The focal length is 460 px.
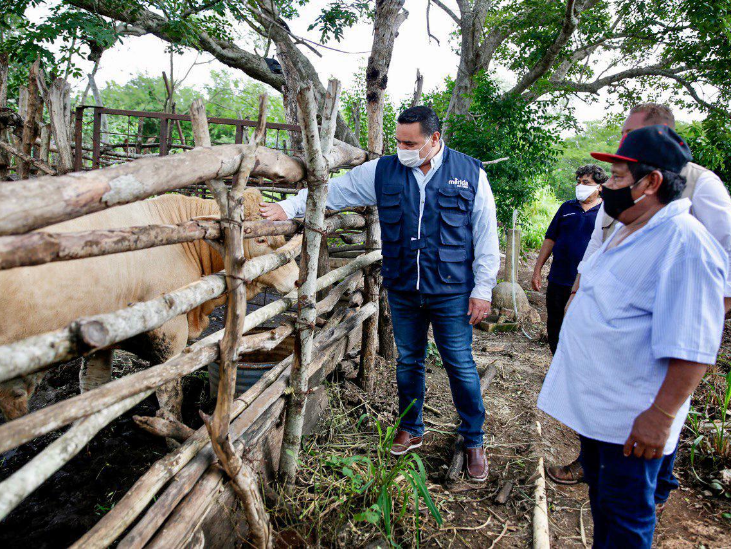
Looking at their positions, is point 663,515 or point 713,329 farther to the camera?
point 663,515

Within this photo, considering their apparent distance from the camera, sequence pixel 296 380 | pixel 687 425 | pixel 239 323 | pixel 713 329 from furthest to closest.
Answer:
pixel 687 425 > pixel 296 380 > pixel 239 323 > pixel 713 329

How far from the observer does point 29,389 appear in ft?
9.03

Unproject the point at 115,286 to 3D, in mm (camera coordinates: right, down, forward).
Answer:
(-1539, 75, 2795)

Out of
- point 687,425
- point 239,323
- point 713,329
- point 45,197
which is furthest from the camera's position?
point 687,425

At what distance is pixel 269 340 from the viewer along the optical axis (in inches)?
92.7

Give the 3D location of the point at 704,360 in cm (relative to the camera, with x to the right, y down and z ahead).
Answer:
(108, 27, 148)

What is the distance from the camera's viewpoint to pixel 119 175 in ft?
4.44

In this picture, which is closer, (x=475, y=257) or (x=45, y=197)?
(x=45, y=197)

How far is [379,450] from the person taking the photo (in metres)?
2.71

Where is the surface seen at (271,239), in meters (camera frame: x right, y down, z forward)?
(-0.71, -0.26, 3.47)

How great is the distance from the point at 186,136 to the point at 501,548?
13.0m

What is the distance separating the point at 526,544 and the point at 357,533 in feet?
3.05

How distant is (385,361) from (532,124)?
461cm

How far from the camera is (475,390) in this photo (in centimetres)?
300

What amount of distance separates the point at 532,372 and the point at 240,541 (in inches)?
145

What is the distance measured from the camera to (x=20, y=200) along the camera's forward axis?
1102 mm

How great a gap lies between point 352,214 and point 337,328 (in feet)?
2.98

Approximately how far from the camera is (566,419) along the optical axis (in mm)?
1943

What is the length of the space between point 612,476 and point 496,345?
14.0ft

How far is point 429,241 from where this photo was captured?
9.33 ft

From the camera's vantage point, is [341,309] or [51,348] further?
[341,309]

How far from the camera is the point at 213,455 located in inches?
81.1
